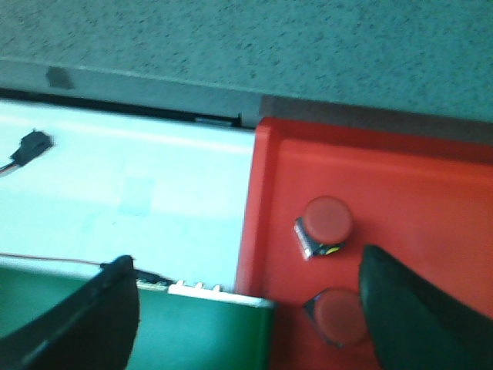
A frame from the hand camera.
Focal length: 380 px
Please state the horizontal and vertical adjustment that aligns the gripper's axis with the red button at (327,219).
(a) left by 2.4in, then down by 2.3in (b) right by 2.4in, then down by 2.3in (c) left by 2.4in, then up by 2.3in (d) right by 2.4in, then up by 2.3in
b

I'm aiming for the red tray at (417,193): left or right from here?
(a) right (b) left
a

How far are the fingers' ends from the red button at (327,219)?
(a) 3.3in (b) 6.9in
b

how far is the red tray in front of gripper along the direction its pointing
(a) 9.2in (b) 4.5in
a

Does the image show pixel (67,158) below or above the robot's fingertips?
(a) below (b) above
b

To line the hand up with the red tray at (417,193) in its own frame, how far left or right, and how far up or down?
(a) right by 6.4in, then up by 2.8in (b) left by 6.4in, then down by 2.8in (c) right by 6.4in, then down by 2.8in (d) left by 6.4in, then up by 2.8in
c

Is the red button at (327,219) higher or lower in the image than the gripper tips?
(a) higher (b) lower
a

